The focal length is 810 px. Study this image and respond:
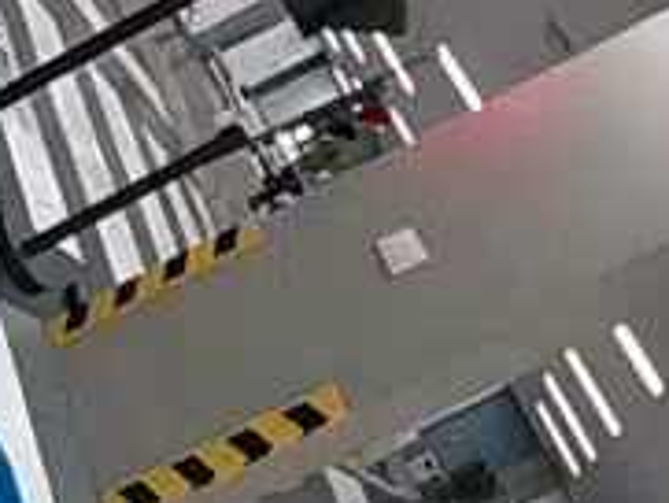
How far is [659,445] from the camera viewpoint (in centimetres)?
700.2

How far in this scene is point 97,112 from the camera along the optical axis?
4955mm

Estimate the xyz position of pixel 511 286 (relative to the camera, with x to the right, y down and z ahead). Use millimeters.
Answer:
(508, 103, 2378)

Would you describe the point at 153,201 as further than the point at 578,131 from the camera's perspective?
Yes

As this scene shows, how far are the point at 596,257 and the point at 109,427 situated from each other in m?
1.555

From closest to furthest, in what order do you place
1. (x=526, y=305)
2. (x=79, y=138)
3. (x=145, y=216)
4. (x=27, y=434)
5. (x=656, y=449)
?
(x=27, y=434) < (x=526, y=305) < (x=79, y=138) < (x=145, y=216) < (x=656, y=449)

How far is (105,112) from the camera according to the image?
511.1 cm

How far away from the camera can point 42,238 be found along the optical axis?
8.795 ft

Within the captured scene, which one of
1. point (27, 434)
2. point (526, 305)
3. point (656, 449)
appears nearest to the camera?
point (27, 434)

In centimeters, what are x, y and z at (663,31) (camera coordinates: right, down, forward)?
(101.2, -68.2, 256.9)

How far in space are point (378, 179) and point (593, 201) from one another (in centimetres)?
64.6

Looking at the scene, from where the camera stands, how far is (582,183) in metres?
2.445

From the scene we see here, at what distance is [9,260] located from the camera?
2.597m

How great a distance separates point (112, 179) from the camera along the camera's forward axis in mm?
4484

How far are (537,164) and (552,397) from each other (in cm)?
675.1

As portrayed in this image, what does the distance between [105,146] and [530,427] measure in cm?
705.8

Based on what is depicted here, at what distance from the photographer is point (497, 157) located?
253.4cm

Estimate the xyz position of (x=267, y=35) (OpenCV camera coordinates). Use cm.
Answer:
(-93.1, -295.4, 1094.3)

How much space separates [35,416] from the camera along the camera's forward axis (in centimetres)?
228.1

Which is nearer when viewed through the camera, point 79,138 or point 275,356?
point 275,356

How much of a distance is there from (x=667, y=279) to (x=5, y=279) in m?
2.146

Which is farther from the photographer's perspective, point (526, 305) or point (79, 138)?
point (79, 138)

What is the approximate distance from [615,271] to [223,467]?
127.7 centimetres
